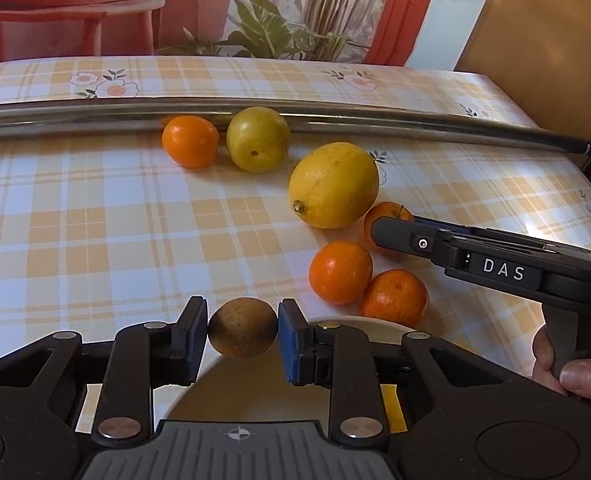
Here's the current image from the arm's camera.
[request] Estimate the extra distance from the camera to the worktop located at 39,222 compared with the pale plate located at 241,387. Measure in inches.
[reply] about 1.4 inches
[request] Estimate the extra distance from the camera to the point at 389,172 compared with the point at 324,195. Measure in inches.
[reply] about 3.8 inches
[request] Estimate the extra distance from the camera to the point at 213,6 compared with the point at 223,403. Measure in inches.
[reply] about 17.2 inches
[request] Estimate the extra distance from the camera to the long metal pole located at 192,107 compared with the point at 521,271. Measure in inches.
[reply] about 4.6 inches
[request] Estimate the extra distance from the camera to the point at 458,16 compared with the point at 183,259. Measure in inches.
[reply] about 29.3 inches
